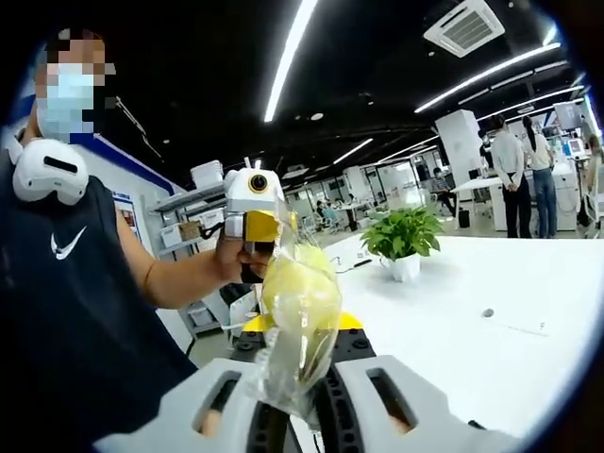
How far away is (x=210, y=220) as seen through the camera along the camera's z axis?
2183mm

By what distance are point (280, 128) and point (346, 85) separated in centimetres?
152.6

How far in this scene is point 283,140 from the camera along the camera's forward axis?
385.6cm

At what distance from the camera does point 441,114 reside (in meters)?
4.052

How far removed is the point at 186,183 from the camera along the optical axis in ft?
13.109

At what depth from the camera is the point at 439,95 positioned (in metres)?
2.670

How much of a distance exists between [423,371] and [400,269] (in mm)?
499

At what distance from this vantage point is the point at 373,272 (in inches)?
39.90

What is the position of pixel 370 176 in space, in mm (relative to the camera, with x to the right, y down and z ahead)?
(1999, -1403, 5622)

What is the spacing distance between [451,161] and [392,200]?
223.3 centimetres

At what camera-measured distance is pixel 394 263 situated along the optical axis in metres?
0.778

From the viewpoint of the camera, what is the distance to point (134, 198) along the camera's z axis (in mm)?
1735

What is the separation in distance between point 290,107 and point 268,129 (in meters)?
0.700

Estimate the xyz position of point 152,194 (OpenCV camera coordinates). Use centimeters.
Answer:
(-221.2, -40.8, 227.3)

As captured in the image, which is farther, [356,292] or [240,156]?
[240,156]

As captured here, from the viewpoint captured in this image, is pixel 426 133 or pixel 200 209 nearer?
pixel 200 209

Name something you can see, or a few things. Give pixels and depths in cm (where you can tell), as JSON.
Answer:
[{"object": "white table", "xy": [472, 330]}, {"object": "potted plant", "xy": [406, 241], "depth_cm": 71.2}, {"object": "yellowish silicone block", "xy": [300, 294]}]
